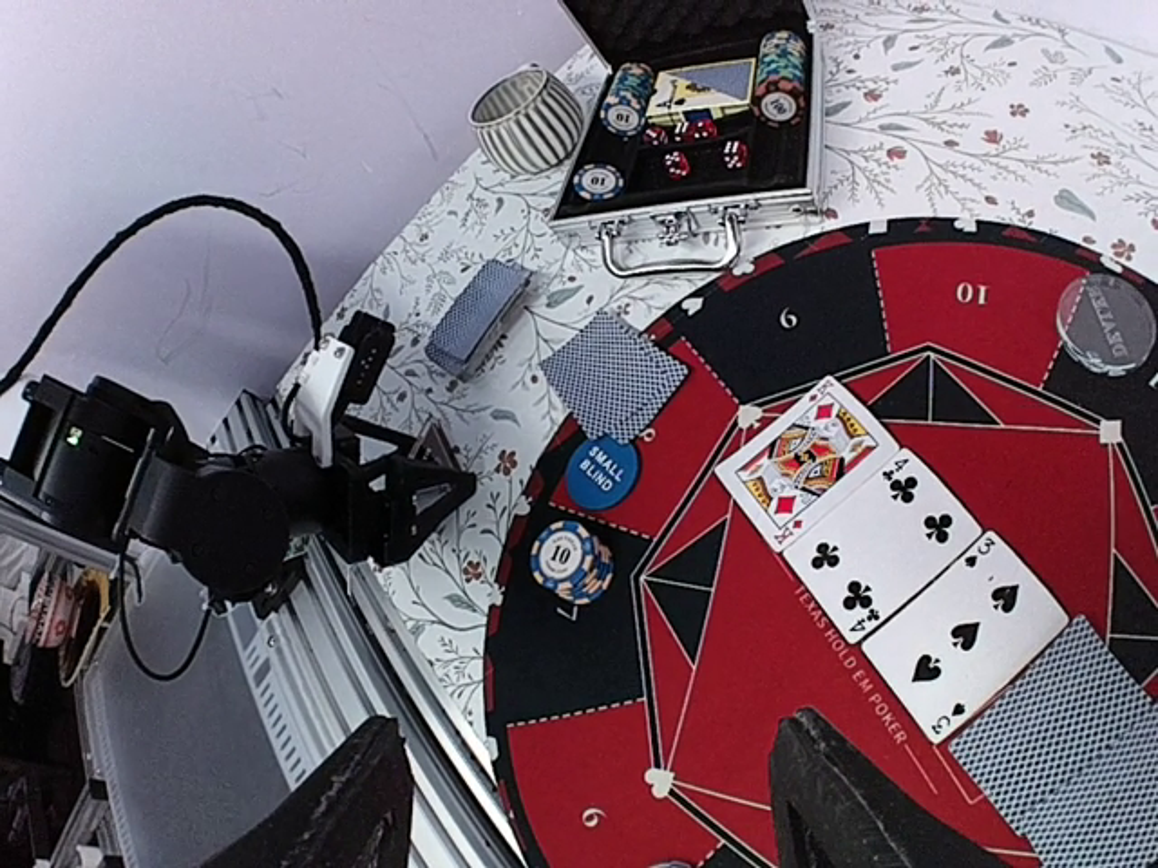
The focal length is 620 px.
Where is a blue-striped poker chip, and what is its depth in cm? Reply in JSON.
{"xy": [597, 181], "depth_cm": 47.0}
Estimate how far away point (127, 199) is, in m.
0.49
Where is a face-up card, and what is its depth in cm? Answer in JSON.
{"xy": [901, 525], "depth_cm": 26.9}
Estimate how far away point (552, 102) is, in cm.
49.0
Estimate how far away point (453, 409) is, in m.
0.47
